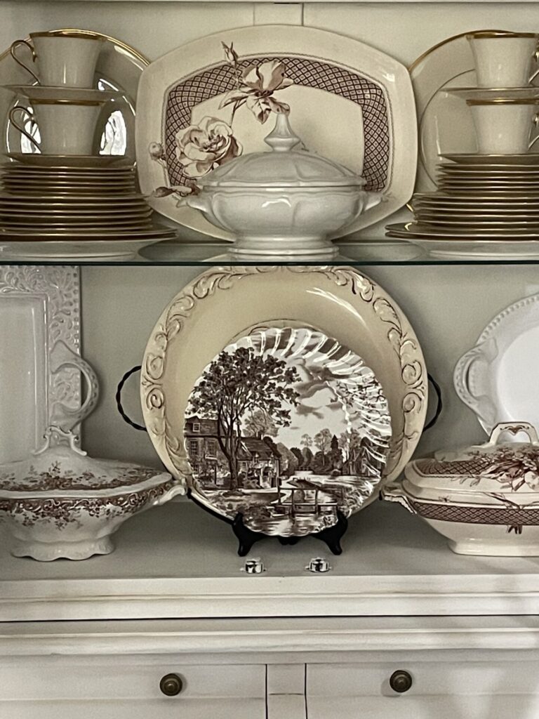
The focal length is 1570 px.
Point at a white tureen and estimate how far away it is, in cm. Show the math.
Pixel: (283, 199)
Endpoints: (185, 198), (381, 199)
Size in pixels = sqrt((381 - 185)^2 + (199 - 198)^2) = 196 px
Real size ≈ 23.9 cm
Distance = focal length * real size / size in pixels = 1570 * 23.9 / 196 = 191.4 cm
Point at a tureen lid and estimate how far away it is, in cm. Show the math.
Pixel: (282, 166)
Endpoints: (199, 180), (361, 177)
Size in pixels = sqrt((361 - 199)^2 + (180 - 177)^2) = 162 px
Real size ≈ 19.9 cm
Distance = focal length * real size / size in pixels = 1570 * 19.9 / 162 = 192.9 cm
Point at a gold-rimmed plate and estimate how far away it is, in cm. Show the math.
Pixel: (69, 159)
Endpoints: (5, 156), (132, 161)
Size in pixels = sqrt((132 - 5)^2 + (161 - 156)^2) = 127 px
Real size ≈ 15.7 cm
Distance = focal length * real size / size in pixels = 1570 * 15.7 / 127 = 194.1 cm
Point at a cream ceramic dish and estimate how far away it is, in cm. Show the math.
Pixel: (278, 308)
Endpoints: (145, 352), (417, 340)
Size in pixels = sqrt((417 - 145)^2 + (352 - 340)^2) = 272 px
Real size ≈ 37.3 cm
Distance = focal length * real size / size in pixels = 1570 * 37.3 / 272 = 215.3 cm
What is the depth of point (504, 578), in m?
1.966
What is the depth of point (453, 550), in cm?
205.5
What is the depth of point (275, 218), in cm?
190.3
